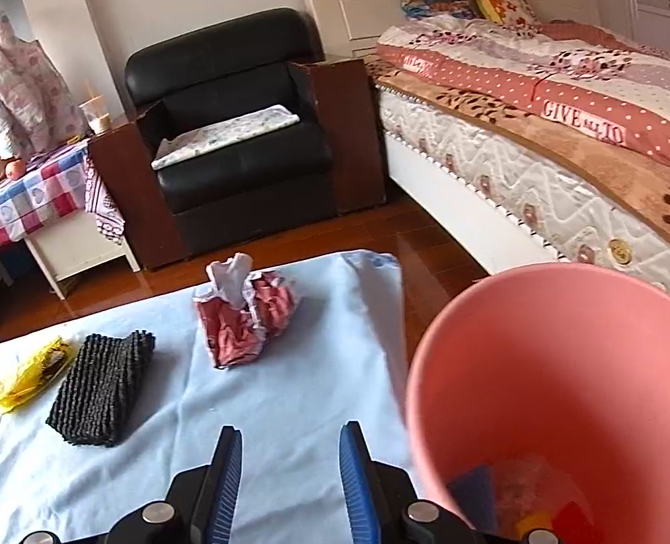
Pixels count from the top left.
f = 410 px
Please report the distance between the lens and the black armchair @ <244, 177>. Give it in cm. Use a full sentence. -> The camera sees the black armchair @ <244, 177> at a depth of 122.9 cm.
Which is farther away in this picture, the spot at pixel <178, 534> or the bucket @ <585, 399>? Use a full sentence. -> Measured from the camera, the farther of the spot at pixel <178, 534> and the bucket @ <585, 399> is the bucket @ <585, 399>.
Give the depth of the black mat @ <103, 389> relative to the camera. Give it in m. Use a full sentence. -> The distance between the lens and the black mat @ <103, 389> is 0.261 m.
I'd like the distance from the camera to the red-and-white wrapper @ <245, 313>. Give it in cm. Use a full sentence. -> From the viewpoint of this photo, the red-and-white wrapper @ <245, 313> is 28.3 cm away.
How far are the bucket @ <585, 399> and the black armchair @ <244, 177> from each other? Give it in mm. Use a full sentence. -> The vector from the bucket @ <585, 399> to the black armchair @ <244, 177> has a length of 1138 mm.
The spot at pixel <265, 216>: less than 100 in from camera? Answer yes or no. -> yes
